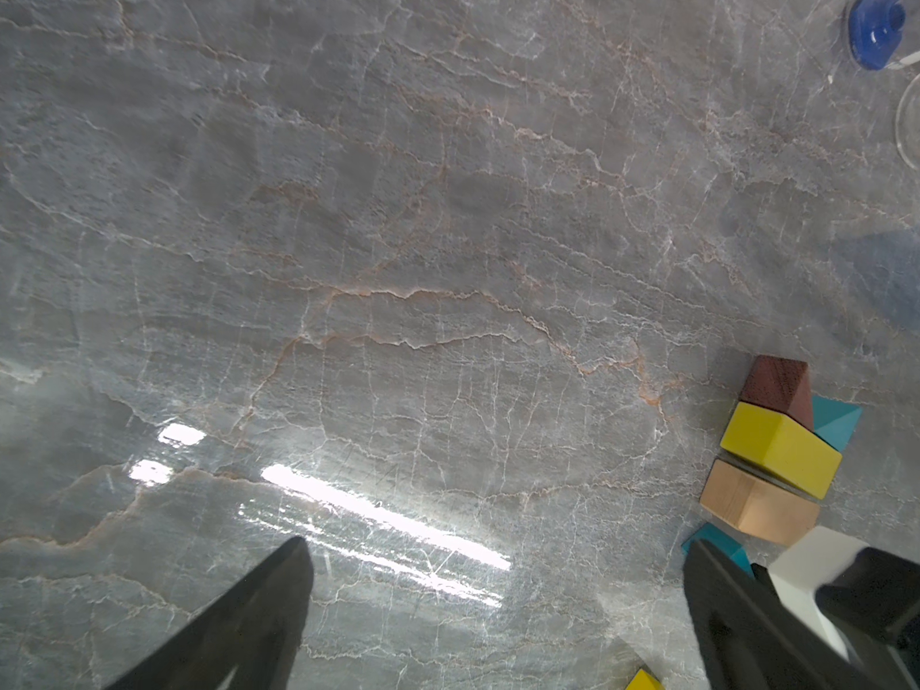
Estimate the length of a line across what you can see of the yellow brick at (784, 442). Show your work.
Real size ≈ 3.0 cm
Edge pixels: (769, 471), (796, 422)
Size in the image = √((796 − 769)² + (471 − 422)²) = 56 px
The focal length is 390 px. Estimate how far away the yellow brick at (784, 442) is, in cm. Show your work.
Distance = focal length × real size / size in the image = 390 × 3.0 / 56 = 20.9 cm
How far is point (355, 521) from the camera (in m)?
0.176
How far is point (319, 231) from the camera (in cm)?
15.9
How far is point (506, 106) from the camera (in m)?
0.176
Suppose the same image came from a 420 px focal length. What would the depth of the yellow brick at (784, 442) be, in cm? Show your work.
Distance = focal length × real size / size in the image = 420 × 3.0 / 56 = 22.5 cm
